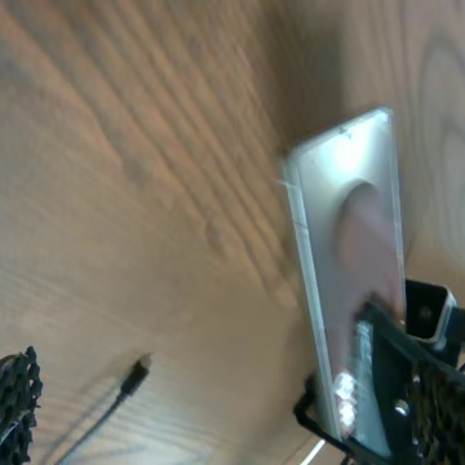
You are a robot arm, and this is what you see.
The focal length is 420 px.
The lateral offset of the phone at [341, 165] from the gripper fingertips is 46 mm right.
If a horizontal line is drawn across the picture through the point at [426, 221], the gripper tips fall below it.
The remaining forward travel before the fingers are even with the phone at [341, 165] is 107 mm.
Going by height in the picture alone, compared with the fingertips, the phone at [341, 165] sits higher.
